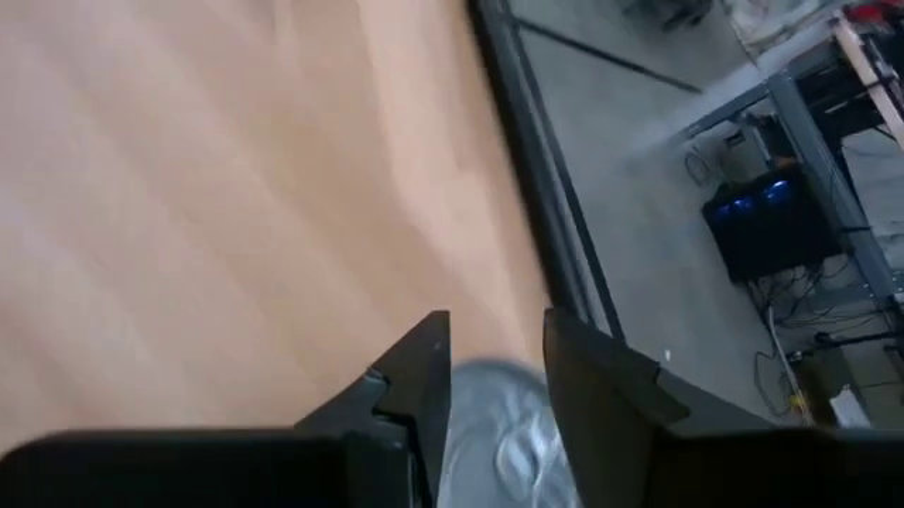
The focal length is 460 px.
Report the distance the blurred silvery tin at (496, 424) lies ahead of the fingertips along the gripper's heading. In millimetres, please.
70 mm

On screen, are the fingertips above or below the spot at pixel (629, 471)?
above

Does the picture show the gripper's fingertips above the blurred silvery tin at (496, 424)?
yes

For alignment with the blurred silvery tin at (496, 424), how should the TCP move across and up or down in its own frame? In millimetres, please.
right: 10 mm / down: 89 mm

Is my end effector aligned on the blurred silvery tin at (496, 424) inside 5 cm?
no

